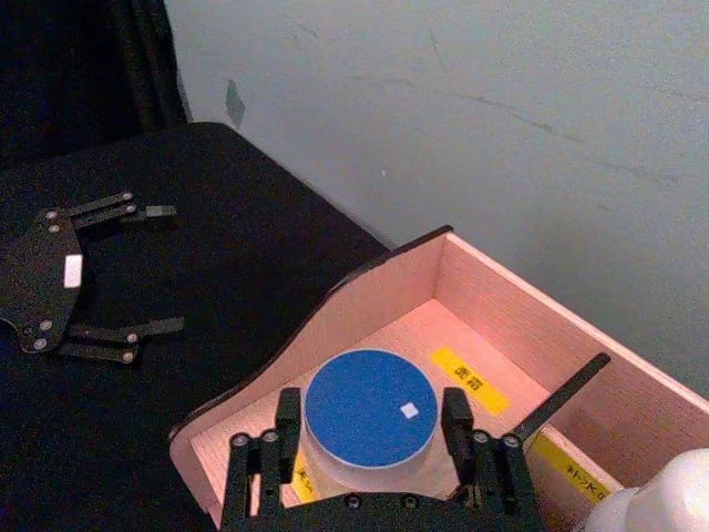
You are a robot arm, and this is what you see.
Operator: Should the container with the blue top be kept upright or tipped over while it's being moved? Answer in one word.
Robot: Upright
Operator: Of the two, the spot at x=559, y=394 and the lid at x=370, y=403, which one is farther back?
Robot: The spot at x=559, y=394 is the farther one.
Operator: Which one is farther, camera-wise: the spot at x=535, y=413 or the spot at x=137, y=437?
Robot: The spot at x=137, y=437 is deeper.
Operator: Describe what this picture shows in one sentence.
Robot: A black gripper is around a container with a blue top, over a light wooden box with yellow labels, with another black gripper on a dark surface to the left and a pale wall behind.
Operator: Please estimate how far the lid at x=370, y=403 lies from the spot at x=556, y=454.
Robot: Best guess: 8.7 centimeters.
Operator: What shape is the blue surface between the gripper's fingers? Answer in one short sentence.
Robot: It is round.
